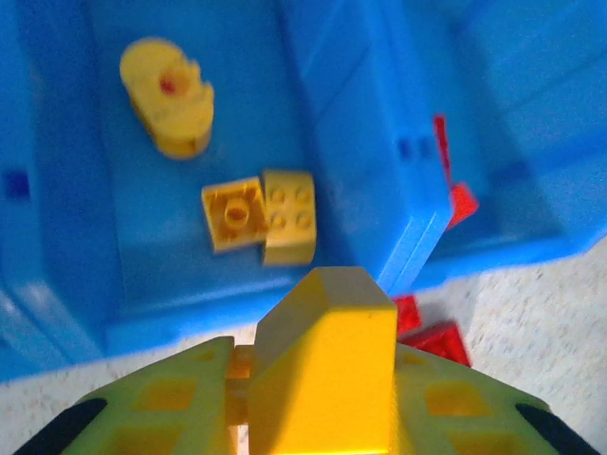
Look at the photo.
**Question:** In the actual world, the yellow brick at (324, 365) is how far from the spot at pixel (533, 346), in inches?
**Answer:** 11.7 in.

**Question:** Estimate how far from the lens the yellow brick at (324, 365) is. (Unit: inches)
**Answer:** 2.5 in.

**Question:** Is the spot at pixel (483, 401) nearer the camera than the spot at pixel (127, 100), or is it the reverse?
**Answer:** The spot at pixel (483, 401).

**Question:** Using depth, how far is the spot at pixel (15, 202) from the spot at pixel (483, 401), in inches?
**Answer:** 5.4 in.

